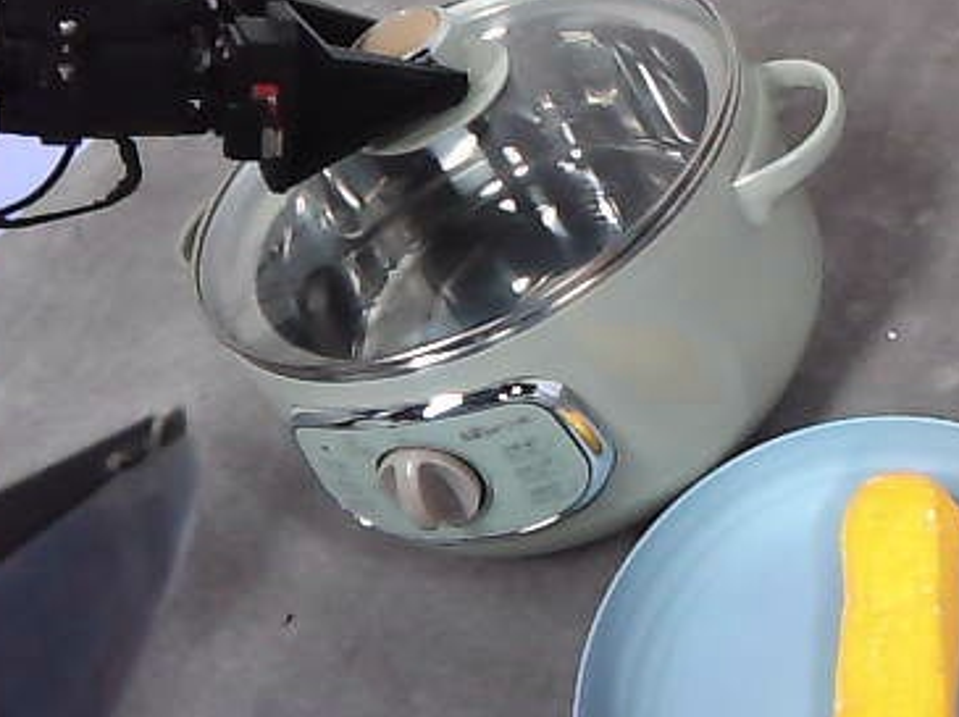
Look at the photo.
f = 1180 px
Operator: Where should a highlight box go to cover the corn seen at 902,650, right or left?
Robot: right
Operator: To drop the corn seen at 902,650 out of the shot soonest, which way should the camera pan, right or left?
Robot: left
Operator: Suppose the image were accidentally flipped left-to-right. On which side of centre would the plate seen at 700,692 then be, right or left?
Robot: left
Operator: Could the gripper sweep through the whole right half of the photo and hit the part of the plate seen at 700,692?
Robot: yes
